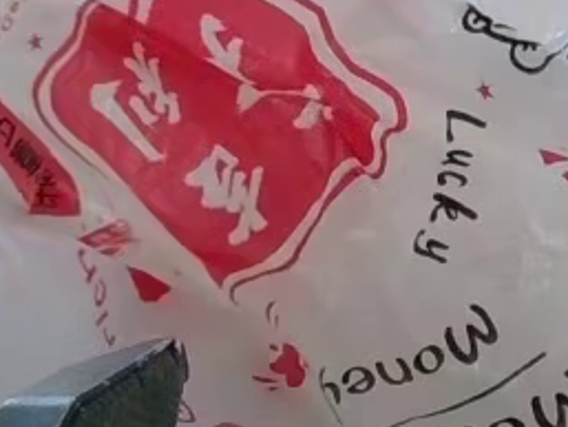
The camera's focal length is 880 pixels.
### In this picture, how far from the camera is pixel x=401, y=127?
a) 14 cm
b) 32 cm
a

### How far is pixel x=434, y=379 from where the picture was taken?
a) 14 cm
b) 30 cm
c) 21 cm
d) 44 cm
a

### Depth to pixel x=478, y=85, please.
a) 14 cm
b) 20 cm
a

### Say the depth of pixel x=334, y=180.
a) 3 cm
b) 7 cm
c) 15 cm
c

